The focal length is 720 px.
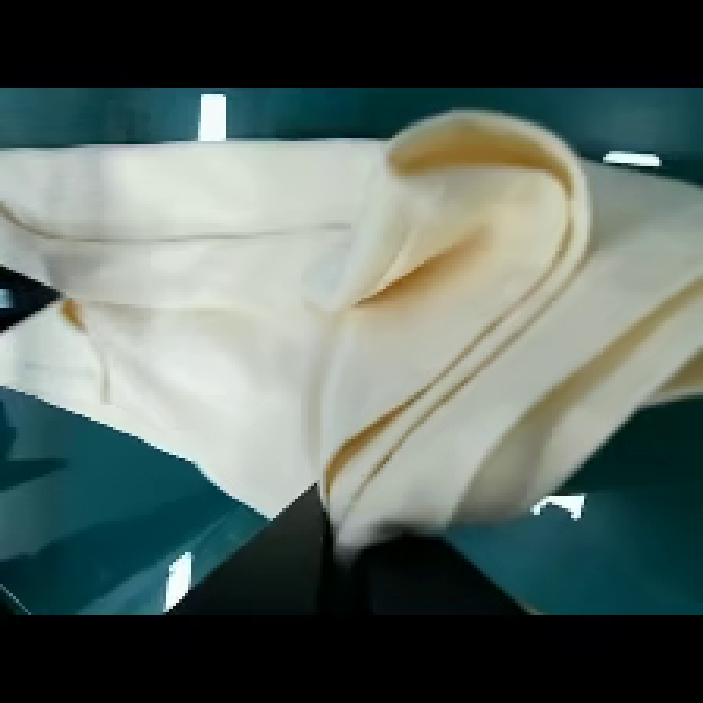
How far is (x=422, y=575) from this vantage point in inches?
4.49

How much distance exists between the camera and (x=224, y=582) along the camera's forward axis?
114 millimetres

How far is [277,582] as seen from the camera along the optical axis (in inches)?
4.44
